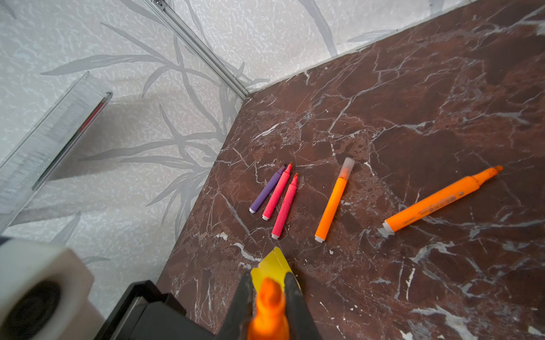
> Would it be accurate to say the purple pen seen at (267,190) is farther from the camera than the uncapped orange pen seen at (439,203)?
Yes
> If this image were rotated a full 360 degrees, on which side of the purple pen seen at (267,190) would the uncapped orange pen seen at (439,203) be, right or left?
Right
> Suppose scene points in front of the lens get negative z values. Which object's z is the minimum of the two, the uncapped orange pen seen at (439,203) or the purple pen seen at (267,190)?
The purple pen
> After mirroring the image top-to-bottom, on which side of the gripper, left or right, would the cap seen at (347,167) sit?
Right
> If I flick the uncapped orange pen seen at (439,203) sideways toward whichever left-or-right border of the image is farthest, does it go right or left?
Left
